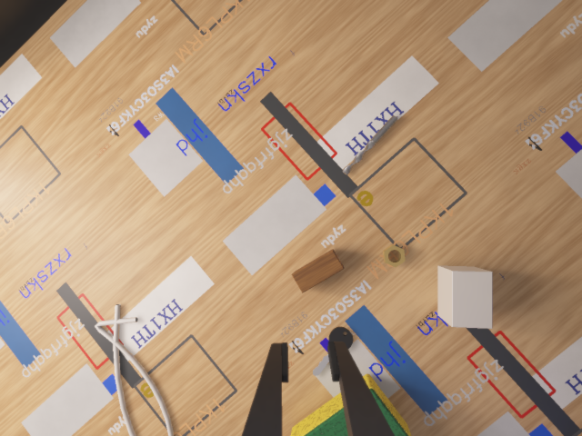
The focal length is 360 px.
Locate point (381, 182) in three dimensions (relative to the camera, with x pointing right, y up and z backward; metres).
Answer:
(0.092, 0.036, -0.368)

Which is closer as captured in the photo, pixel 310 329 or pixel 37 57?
pixel 310 329

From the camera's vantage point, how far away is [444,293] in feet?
1.109

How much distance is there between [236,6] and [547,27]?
31.3 centimetres

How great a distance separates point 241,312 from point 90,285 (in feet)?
0.567

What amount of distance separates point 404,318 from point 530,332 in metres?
0.118

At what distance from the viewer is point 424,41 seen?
0.367 meters

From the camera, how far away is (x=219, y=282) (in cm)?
38.5

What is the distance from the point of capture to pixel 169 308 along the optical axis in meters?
0.391

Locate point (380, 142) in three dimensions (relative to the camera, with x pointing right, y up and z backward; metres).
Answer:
(0.091, 0.077, -0.369)

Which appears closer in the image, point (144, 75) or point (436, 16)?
point (436, 16)

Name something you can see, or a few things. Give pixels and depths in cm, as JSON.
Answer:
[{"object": "block", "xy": [317, 271], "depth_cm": 34.8}, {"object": "key", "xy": [335, 336], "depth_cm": 36.6}, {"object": "nut", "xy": [400, 258], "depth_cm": 35.5}]

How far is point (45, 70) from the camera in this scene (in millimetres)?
415

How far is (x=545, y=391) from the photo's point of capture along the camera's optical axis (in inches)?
13.60

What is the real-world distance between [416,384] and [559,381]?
13.2 centimetres

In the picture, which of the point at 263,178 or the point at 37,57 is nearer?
the point at 263,178

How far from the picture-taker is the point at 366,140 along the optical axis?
37.1 centimetres

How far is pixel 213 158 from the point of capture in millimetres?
389
